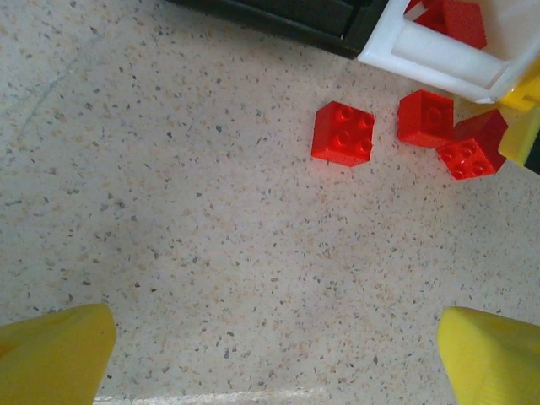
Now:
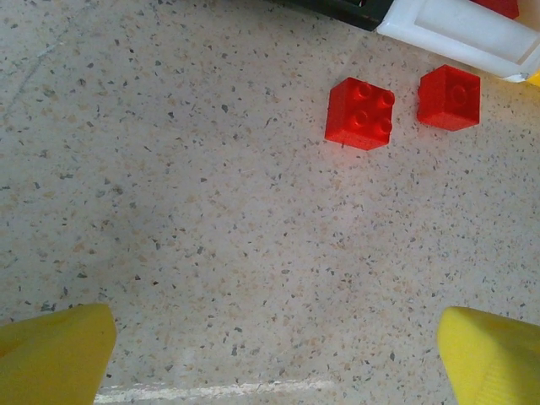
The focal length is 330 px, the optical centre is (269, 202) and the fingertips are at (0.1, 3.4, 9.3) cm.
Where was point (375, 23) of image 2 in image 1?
[356, 52]
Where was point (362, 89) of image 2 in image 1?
[344, 111]
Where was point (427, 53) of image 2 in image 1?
[405, 78]
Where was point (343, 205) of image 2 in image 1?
[329, 217]
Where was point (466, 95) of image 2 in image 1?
[440, 117]
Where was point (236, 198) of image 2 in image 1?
[229, 211]
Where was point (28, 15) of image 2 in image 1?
[41, 46]
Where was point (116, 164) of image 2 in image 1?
[118, 181]
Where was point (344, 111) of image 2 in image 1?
[328, 131]
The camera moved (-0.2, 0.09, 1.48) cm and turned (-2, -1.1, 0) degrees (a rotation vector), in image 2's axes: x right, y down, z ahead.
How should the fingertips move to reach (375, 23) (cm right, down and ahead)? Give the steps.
Same point in image 1: (356, 52)
Lens distortion: small, but there's too little parallax to triangulate reliably
Depth ≈ 17.4 cm
Right of the camera ≈ 5.7 cm
Down from the camera ≈ -9.6 cm
Offset = (right, down, depth) - fingertips = (5.7, -9.6, 17.4) - (0.1, 3.4, 9.3) = (5.6, -13.0, 8.1) cm
Would the fingertips close on that exact spot? no
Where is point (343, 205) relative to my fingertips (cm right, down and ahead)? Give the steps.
Same point in image 1: (329, 217)
Lens distortion: small
Without the rotation = (329, 217) rotated by (2, 1.1, 0) degrees = (336, 206)
Shift in x = 336 - 343 = -7 px, too small to triangulate
Depth ≈ 19.4 cm
Right of the camera = (x - centre x) × depth / focal length = (343 - 269) × 19.4 / 330 = 4.4 cm
Down from the camera = (y - centre y) × depth / focal length = (205 - 202) × 19.4 / 330 = 0.2 cm
Offset = (right, down, depth) - fingertips = (4.4, 0.2, 19.4) - (0.1, 3.4, 9.3) = (4.3, -3.2, 10.1) cm
Would the fingertips close on that exact spot? no
